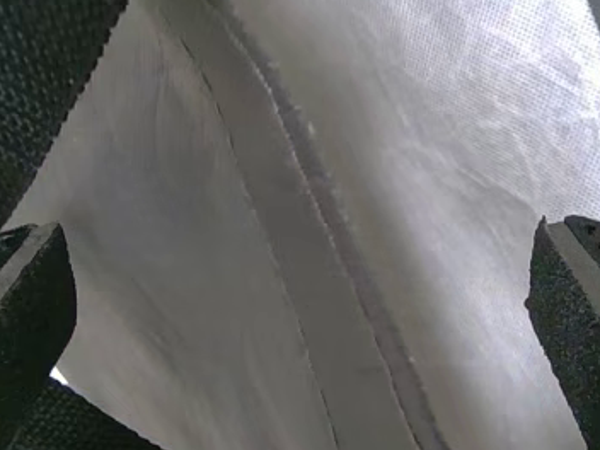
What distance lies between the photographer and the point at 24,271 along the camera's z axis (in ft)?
0.34

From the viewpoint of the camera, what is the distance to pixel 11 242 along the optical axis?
0.356 ft

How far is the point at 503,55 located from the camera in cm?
19.5

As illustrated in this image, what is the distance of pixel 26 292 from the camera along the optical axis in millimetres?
102

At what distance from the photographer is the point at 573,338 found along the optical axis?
0.10 m

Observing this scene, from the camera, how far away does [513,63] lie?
0.636 ft

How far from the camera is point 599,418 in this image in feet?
0.28

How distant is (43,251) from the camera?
10.9cm
